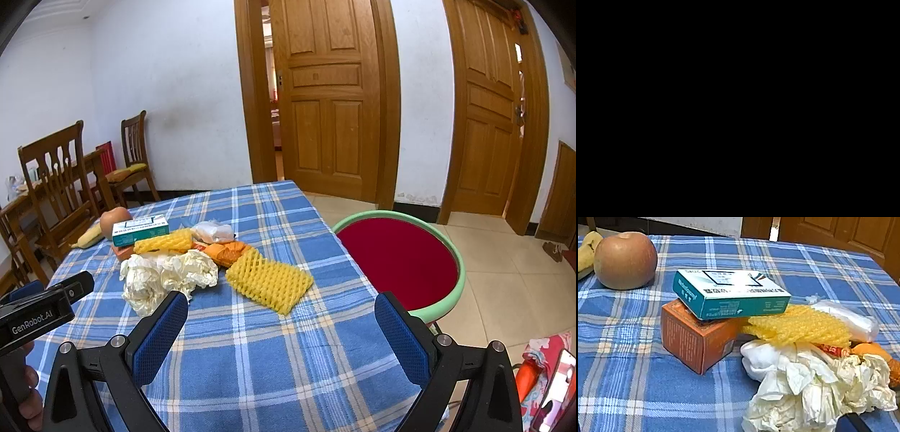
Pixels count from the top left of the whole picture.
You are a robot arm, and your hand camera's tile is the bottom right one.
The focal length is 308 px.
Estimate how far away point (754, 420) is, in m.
0.186
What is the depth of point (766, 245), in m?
0.472
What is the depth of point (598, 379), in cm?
23.5
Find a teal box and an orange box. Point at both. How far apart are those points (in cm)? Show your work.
Teal box: pixel (731, 292), depth ≈ 23.1 cm
Orange box: pixel (695, 342), depth ≈ 23.3 cm
Offset across the image ≈ 4.6 cm
Depth offset = 23.3 - 23.1 = 0.2 cm
Total distance = sqrt(offset across the image^2 + depth offset^2) = sqrt(4.6^2 + 0.2^2) = 4.6 cm
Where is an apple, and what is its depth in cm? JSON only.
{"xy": [624, 260], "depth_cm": 30.6}
